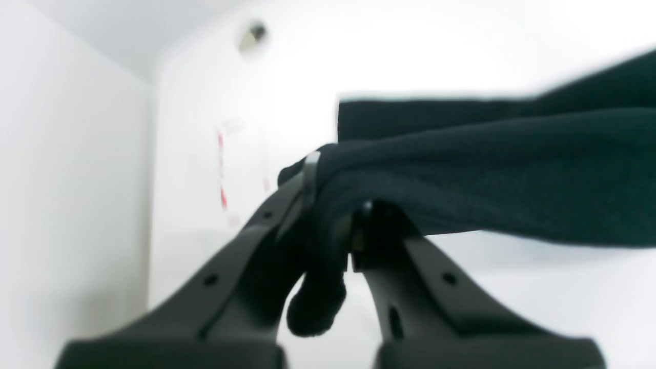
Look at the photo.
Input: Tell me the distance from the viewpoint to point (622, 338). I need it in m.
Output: ~0.226 metres
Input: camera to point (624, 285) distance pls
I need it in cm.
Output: ~23.6 centimetres
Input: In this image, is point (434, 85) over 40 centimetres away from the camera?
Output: No
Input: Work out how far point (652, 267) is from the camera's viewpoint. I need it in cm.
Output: ~23.2 centimetres
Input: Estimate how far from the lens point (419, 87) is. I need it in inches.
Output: ~13.7 inches
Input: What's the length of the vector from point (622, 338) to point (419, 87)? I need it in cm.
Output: ~30.9 centimetres
